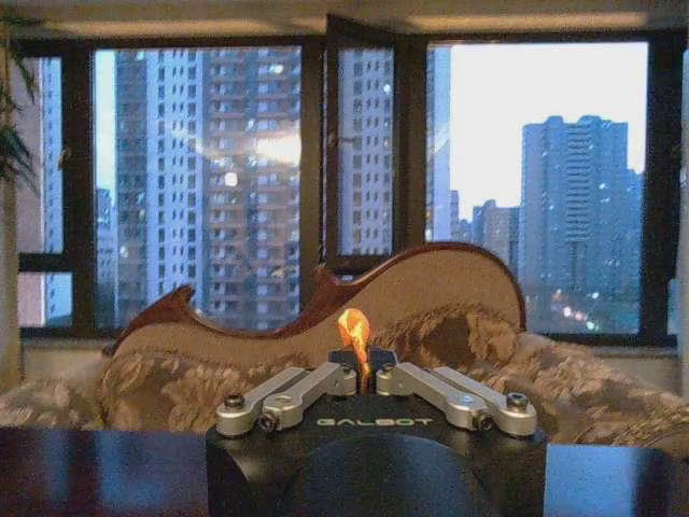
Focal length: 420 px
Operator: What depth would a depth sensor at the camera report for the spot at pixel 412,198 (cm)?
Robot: 220 cm
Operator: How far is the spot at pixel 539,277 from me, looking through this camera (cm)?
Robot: 222 cm
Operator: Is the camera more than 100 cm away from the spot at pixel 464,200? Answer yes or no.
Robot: yes
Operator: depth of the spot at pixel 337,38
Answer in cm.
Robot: 205 cm
